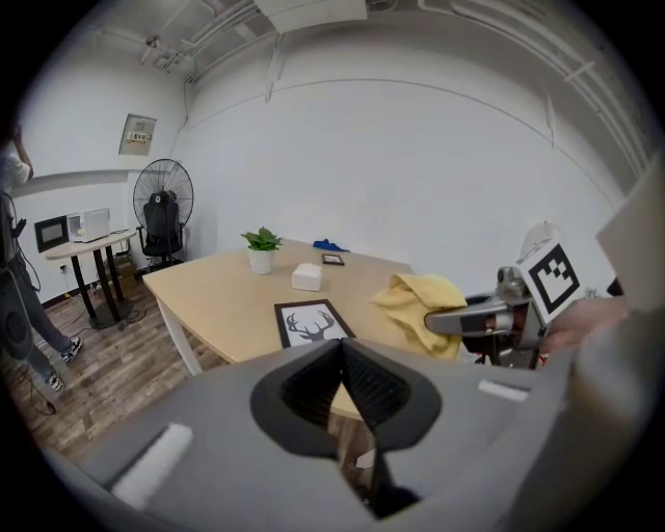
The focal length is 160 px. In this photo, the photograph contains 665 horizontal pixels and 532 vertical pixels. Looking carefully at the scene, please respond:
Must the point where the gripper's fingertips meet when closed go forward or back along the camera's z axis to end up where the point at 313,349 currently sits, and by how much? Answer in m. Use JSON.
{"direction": "back", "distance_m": 0.019}

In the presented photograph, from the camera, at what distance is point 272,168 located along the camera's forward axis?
1156 millimetres

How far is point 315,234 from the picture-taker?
1.20 m

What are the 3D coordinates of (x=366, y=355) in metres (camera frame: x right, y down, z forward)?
(0.018, 0.052, 0.080)

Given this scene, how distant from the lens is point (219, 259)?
24.83 inches

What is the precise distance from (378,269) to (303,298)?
20.62 inches

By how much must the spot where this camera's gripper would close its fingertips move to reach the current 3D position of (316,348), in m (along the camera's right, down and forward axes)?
(-0.019, 0.001, -0.017)

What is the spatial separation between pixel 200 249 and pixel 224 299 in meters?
2.05

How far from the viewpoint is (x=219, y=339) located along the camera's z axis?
24.9 centimetres

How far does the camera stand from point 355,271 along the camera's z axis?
75.2cm

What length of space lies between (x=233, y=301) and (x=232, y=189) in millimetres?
1495

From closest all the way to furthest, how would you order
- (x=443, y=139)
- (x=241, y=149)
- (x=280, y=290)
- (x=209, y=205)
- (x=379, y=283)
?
(x=280, y=290), (x=379, y=283), (x=443, y=139), (x=241, y=149), (x=209, y=205)

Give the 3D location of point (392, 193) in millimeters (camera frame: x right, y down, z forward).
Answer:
(392, -477, 965)

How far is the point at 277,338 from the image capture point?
0.952 ft

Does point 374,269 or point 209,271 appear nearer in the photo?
point 209,271

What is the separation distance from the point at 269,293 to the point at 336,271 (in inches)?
13.60

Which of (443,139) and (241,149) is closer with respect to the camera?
(443,139)

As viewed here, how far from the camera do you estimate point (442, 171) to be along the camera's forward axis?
82.8 cm

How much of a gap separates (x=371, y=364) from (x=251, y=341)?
0.925ft

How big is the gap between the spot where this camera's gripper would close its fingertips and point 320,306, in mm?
317

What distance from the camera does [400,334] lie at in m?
0.35

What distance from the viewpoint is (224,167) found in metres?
1.29

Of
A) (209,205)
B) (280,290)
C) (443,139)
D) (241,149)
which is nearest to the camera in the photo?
(280,290)

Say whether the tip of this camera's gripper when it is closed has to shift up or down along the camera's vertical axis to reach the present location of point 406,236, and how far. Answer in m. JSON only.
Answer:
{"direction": "up", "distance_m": 0.247}

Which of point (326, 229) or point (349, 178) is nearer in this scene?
point (349, 178)

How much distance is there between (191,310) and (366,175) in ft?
3.77

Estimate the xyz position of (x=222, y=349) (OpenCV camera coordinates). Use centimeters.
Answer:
(-20.3, 15.6, 23.0)
